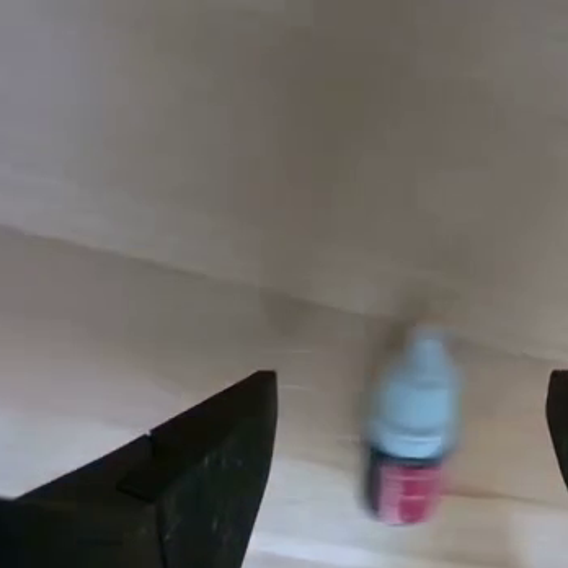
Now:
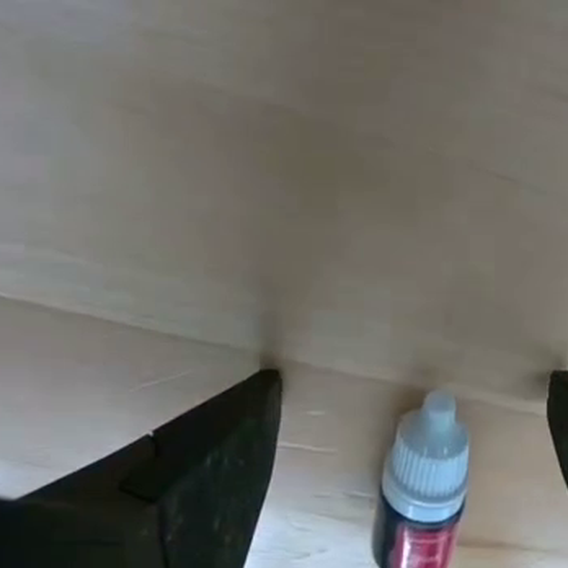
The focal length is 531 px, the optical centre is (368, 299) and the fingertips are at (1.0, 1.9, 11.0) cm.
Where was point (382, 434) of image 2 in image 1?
[369, 371]
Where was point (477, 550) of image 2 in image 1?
[465, 499]
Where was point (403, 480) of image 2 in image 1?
[390, 416]
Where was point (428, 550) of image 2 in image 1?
[414, 489]
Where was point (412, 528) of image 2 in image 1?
[398, 465]
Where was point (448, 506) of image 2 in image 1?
[435, 442]
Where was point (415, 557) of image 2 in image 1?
[401, 496]
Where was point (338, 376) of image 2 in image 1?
[327, 311]
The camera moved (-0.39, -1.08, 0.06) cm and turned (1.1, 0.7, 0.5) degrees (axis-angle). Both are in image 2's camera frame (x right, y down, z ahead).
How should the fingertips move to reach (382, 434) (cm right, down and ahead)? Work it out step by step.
Same point in image 1: (369, 371)
Lens distortion: small
Corrected for the turn = (369, 371) rotated by (-1.1, -0.7, -0.5) degrees = (363, 381)
Disparity in y = 381 − 434 = -53 px
Pixels from centre = 381 − 299 = 82 px
Depth = (focal length × move down − pixels from centre × move ahead) / disparity = (531 × (-1.08) − 82 × 0.06) / (-53) = (-573.48 − 4.92) / (-53) = -578.4 / (-53) = 10.9 cm
Right of the camera = (x − centre x) × depth / focal length = (382 − 368) × 10.9 / 531 = 0.3 cm
Down from the camera = (y − centre y) × depth / focal length = (434 − 299) × 10.9 / 531 = 2.8 cm
Offset = (right, down, depth) − fingertips = (0.3, 2.8, 10.9) − (1.0, 1.9, 11.0) = (-0.7, 0.9, -0.1) cm
Between the fingers? yes
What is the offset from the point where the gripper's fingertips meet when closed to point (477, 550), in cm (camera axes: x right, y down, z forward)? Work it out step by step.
Same point in image 1: (465, 499)
Lens distortion: small
Corrected for the turn = (465, 499) rotated by (-1.1, -0.7, -0.5) degrees = (461, 509)
Disparity in y = 509 − 550 = -41 px
Pixels from centre = 509 − 299 = 210 px
Depth = (focal length × move down − pixels from centre × move ahead) / disparity = (531 × (-1.08) − 210 × 0.06) / (-41) = (-573.48 − 12.6) / (-41) = -586.08 / (-41) = 14.3 cm
Right of the camera = (x − centre x) × depth / focal length = (477 − 368) × 14.3 / 531 = 2.9 cm
Down from the camera = (y − centre y) × depth / focal length = (550 − 299) × 14.3 / 531 = 6.8 cm
Offset = (right, down, depth) − fingertips = (2.9, 6.8, 14.3) − (1.0, 1.9, 11.0) = (1.9, 4.9, 3.3) cm
Between the fingers? no
